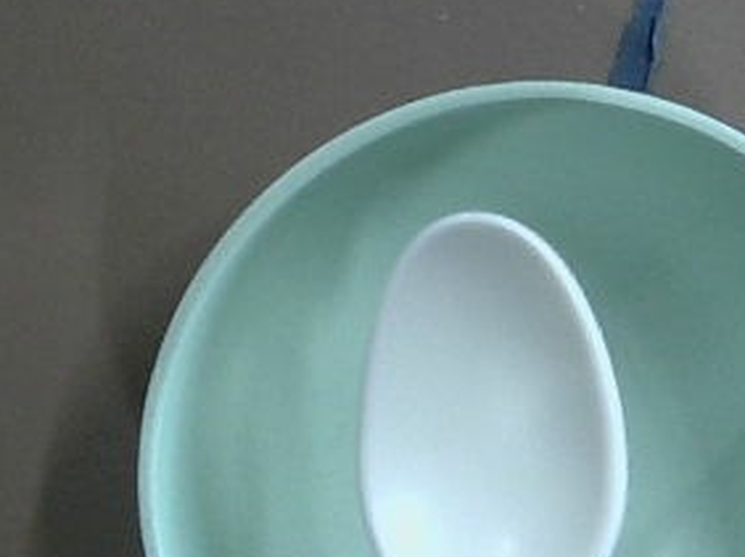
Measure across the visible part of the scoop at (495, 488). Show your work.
Real span: about 3.5 cm
Edges: (363, 488), (624, 488)
Span in the image = 624 - 363 = 261 px
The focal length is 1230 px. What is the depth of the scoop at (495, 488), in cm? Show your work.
Distance from the camera = focal length * real span / span in the image = 1230 * 3.5 / 261 = 16.5 cm
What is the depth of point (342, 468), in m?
0.253
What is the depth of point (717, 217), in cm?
22.6
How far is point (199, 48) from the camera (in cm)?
25.8
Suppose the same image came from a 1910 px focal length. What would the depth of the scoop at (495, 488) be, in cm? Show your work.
Distance from the camera = focal length * real span / span in the image = 1910 * 3.5 / 261 = 25.6 cm
